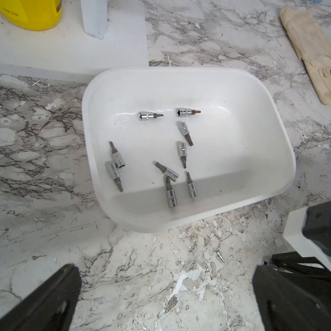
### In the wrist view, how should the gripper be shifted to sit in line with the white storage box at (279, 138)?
Adjust 153 mm right and 10 mm up.

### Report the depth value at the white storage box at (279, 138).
It's roughly 249 mm from the lens.

